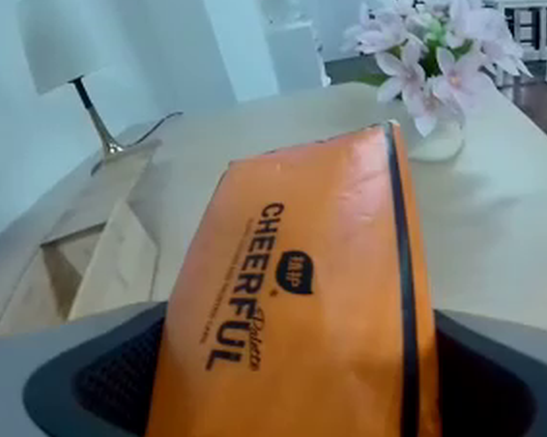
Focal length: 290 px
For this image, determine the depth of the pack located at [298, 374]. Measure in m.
About 0.075 m.
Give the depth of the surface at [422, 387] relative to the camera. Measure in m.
About 0.066 m.
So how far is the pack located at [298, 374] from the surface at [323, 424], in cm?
About 1.4 cm.
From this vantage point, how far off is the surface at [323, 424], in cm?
About 6.5 cm.
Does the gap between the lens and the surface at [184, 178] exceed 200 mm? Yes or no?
Yes.
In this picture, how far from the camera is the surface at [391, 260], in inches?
About 3.4 in.
